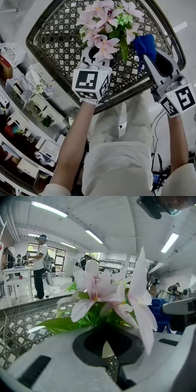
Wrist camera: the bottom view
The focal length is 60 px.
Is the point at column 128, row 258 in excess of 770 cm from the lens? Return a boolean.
false
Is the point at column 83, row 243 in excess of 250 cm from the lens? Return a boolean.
true
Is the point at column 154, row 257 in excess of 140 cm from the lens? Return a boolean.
true
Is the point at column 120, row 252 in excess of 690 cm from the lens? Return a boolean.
false
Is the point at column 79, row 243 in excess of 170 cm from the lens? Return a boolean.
true
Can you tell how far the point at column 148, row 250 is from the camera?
In this image, the depth of the point at column 148, row 250 is roughly 78.5 in.
